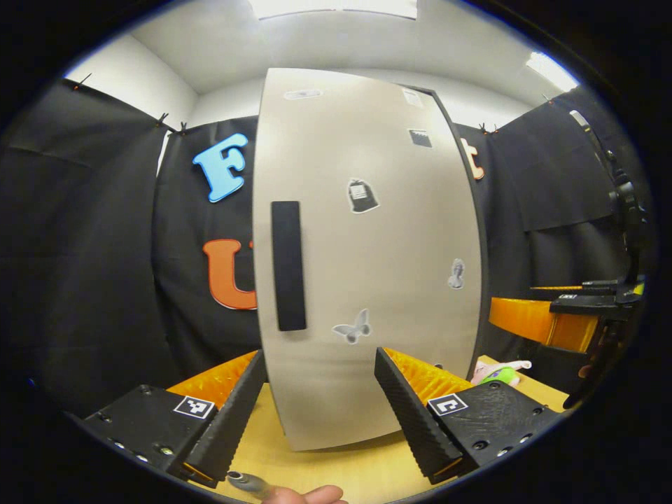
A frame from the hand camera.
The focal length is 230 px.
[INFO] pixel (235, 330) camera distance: 0.69 m
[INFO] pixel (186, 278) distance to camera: 0.69 m
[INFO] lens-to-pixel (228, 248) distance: 0.72 m
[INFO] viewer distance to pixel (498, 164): 0.88 m
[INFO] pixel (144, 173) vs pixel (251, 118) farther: pixel (251, 118)
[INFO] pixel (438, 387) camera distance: 0.08 m
